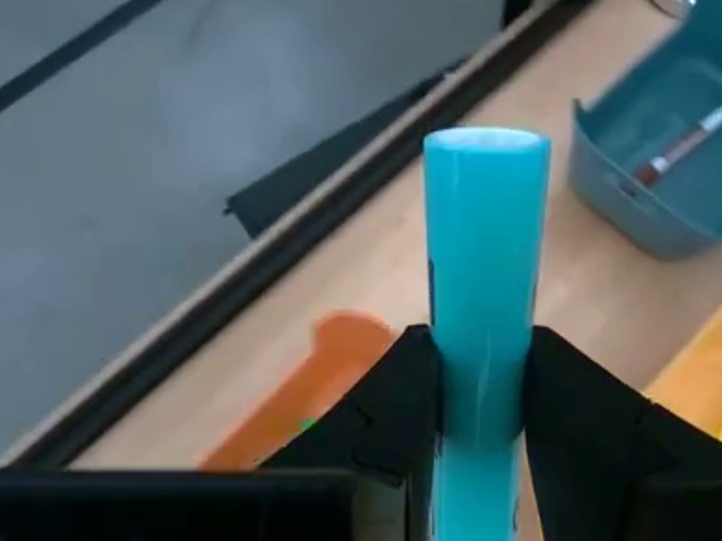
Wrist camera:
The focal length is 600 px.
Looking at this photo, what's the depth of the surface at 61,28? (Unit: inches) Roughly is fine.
Approximately 62 inches
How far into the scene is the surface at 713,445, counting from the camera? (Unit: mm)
Approximately 60 millimeters
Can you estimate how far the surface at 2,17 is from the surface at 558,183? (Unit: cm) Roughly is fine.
Approximately 166 centimeters
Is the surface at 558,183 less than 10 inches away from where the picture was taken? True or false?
False
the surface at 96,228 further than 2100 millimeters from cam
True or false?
False
